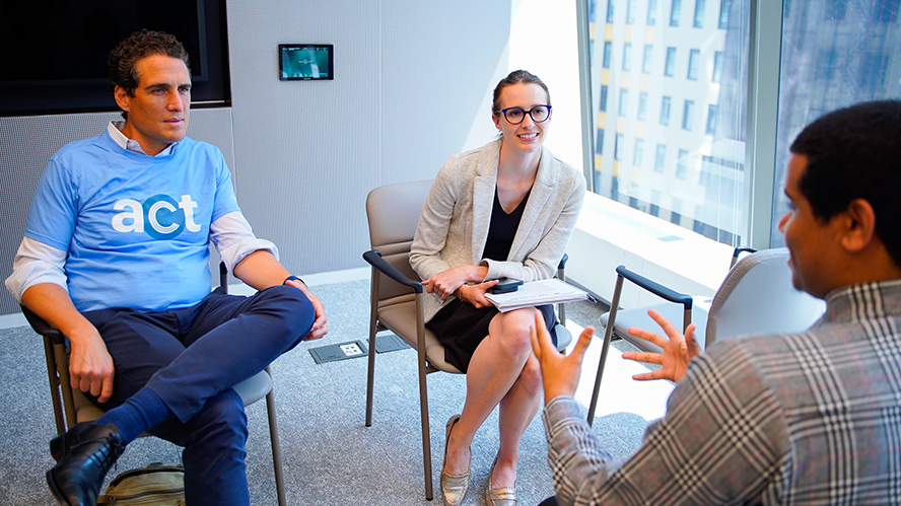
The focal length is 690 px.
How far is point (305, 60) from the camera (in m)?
3.650
